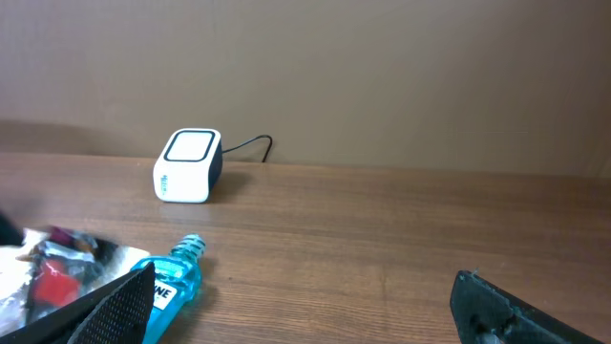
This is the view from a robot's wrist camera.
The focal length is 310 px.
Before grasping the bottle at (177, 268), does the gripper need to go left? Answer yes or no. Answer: yes
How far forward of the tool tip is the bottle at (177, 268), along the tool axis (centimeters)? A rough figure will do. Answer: around 17 cm
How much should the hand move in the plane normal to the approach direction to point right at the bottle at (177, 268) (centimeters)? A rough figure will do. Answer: left 13 cm, down 14 cm
